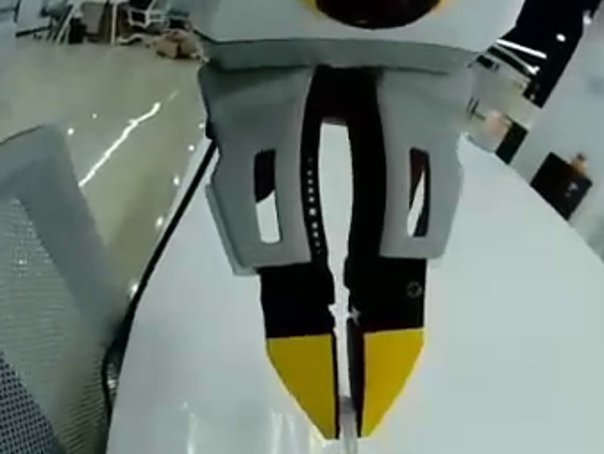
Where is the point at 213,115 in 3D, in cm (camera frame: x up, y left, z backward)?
(3.5, 2.8, -11.3)

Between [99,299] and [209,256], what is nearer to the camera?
[99,299]

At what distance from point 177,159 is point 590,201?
2.84 metres

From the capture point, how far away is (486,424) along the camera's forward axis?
0.29 m

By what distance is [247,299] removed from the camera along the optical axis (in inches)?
13.18

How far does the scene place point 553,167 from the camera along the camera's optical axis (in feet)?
7.49

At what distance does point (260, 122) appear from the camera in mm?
114

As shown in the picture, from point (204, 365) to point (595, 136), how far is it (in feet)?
9.74

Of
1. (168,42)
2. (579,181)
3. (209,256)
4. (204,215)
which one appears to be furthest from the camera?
(168,42)

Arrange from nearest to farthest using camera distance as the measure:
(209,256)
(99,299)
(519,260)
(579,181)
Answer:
1. (99,299)
2. (209,256)
3. (519,260)
4. (579,181)

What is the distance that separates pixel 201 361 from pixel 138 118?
9.855 ft

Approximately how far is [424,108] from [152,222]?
190.9 centimetres

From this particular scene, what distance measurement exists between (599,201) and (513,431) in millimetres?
2574

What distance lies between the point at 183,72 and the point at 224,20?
475.1 centimetres

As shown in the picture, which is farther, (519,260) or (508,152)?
(508,152)

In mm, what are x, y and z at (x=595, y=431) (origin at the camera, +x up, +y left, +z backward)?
(-242, -360, -311)

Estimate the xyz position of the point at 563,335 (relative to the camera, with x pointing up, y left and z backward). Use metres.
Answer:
(-0.158, -0.406, -0.471)

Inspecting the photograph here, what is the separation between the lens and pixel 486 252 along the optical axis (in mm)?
607

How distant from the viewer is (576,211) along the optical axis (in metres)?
2.16

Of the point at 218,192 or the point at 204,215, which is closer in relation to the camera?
the point at 218,192

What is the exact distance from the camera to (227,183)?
0.385ft

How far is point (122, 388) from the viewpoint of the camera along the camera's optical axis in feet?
0.73

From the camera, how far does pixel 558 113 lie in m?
2.47
